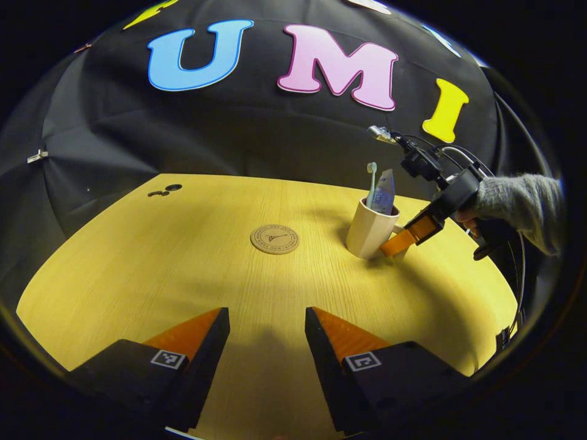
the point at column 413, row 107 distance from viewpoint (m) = 0.44
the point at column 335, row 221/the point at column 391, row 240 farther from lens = point at column 335, row 221
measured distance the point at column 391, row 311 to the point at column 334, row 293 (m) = 0.10
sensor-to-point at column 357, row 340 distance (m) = 0.09
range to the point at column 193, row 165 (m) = 0.58
